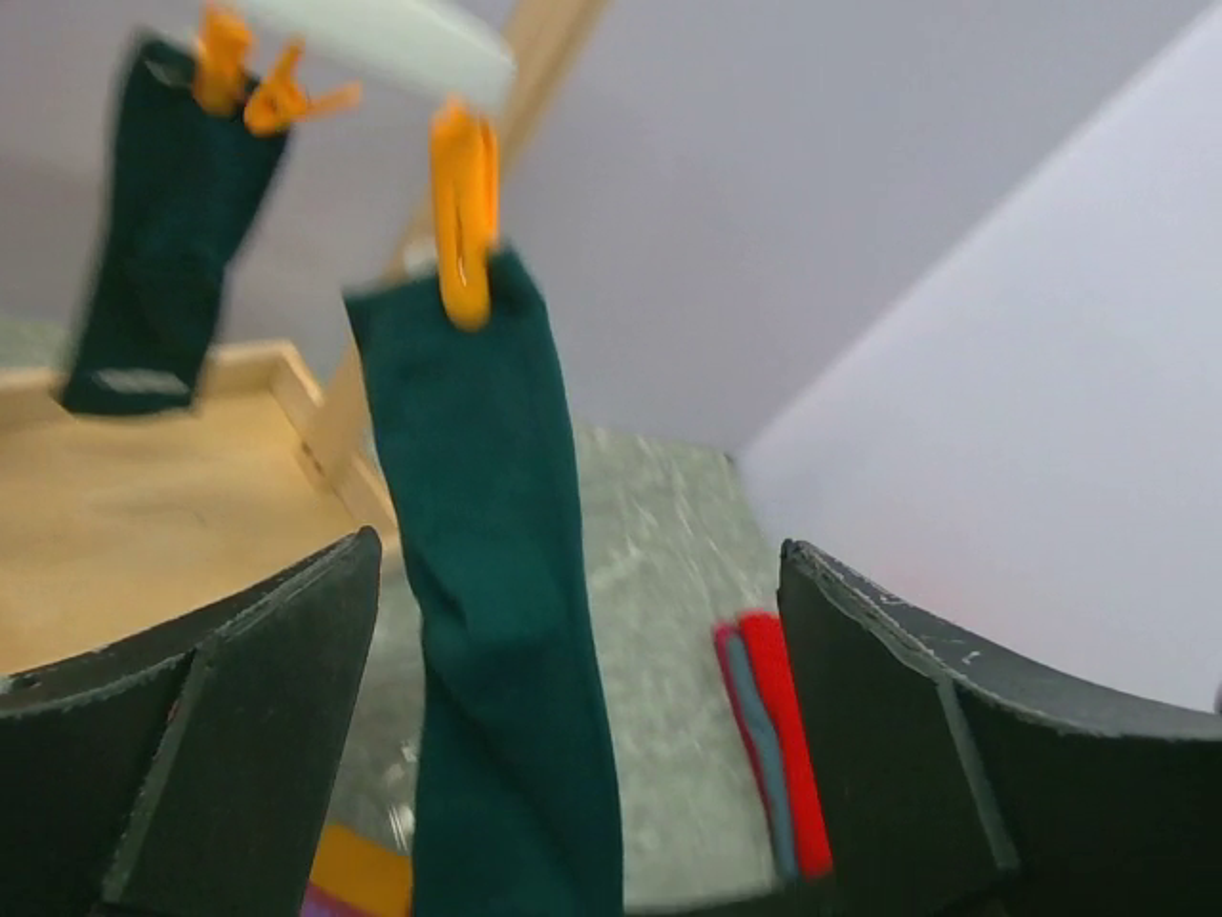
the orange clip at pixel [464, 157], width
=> 0.7 inches
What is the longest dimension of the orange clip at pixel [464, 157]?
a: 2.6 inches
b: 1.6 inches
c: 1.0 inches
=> a: 2.6 inches
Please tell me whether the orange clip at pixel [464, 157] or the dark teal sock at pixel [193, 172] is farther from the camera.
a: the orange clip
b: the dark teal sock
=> b: the dark teal sock
